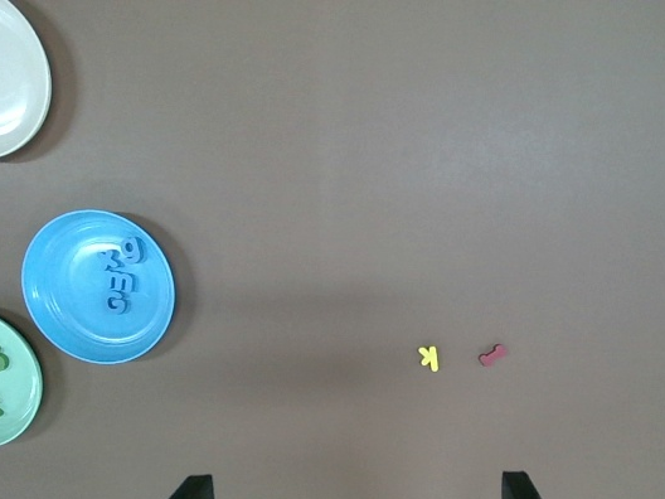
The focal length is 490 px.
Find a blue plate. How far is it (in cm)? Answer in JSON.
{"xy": [98, 284], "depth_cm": 62.9}
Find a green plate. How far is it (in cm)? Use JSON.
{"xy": [14, 384], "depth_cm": 65.9}
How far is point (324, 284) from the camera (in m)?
0.627
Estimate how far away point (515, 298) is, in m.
0.619
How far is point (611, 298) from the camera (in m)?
0.613
